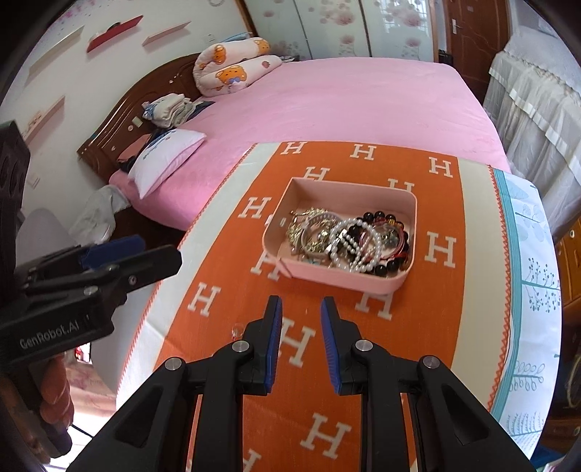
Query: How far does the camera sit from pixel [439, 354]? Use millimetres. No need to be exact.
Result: 190 mm
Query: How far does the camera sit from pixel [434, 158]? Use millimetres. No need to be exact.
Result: 335 mm
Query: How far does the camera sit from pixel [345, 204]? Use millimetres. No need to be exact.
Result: 309 mm
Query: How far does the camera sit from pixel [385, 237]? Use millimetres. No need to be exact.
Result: 266 mm
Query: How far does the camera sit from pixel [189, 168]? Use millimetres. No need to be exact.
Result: 800 mm
